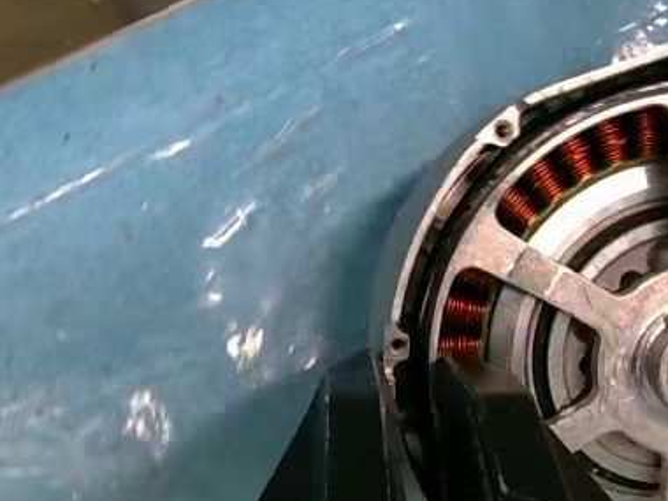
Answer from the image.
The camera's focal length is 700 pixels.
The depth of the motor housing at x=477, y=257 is 9.7 cm.
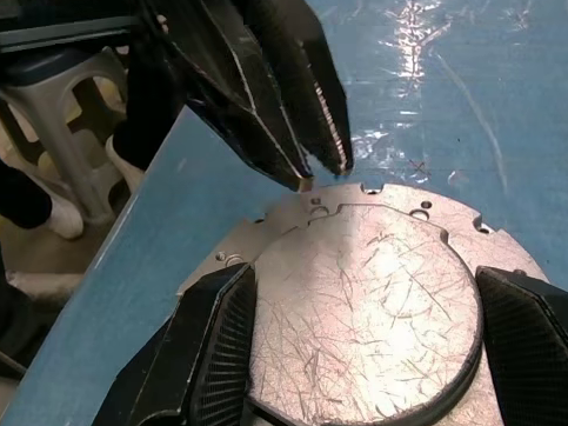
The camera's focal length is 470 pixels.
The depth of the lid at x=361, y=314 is 9.5 cm.
